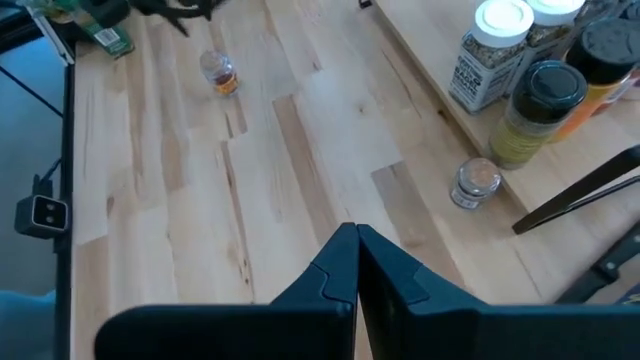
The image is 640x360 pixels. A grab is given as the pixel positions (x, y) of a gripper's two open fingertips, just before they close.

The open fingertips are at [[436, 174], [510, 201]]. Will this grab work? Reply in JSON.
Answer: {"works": false, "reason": "blocked"}

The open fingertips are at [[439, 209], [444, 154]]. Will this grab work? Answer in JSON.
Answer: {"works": false, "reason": "slips"}

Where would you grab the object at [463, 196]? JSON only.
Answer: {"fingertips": [[442, 202], [502, 166]]}

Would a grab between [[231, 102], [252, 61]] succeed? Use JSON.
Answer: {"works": false, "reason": "misses"}

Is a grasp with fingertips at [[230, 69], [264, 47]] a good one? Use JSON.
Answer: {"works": false, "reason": "finger_hits_object"}

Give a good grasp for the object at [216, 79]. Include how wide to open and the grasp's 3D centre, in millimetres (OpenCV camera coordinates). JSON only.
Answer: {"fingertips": [[205, 89], [240, 66]], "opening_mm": 62, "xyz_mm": [-155, -155, 486]}

